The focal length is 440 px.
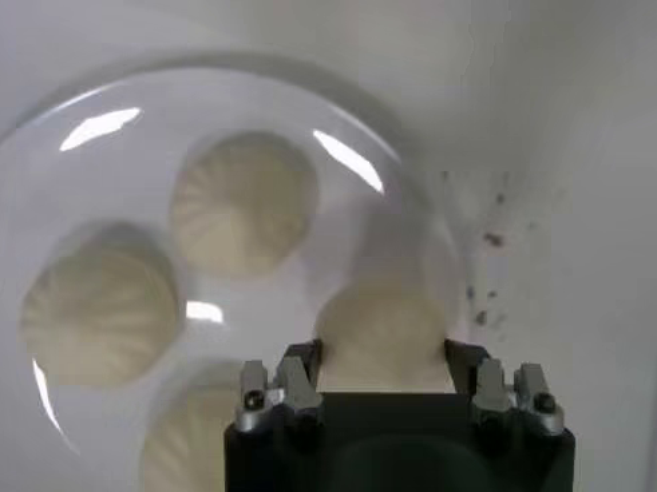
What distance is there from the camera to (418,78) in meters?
0.310

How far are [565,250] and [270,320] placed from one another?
22.7 cm

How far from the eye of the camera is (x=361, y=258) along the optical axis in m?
0.298

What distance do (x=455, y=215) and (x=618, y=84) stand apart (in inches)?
6.61

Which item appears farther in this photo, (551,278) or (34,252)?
(551,278)

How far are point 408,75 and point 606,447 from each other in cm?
32.8

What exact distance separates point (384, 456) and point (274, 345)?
0.183 m

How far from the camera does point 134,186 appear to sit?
286mm

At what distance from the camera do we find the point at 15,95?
28.9cm

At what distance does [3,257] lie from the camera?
278mm

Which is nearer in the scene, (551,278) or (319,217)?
(319,217)

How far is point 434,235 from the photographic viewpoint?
30.3 centimetres

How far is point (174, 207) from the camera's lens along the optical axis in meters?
0.292

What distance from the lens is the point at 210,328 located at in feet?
0.985

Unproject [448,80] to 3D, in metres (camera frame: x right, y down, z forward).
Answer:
(0.088, -0.120, 0.312)

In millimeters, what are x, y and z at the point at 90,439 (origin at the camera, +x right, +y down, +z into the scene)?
(-151, 123, 289)
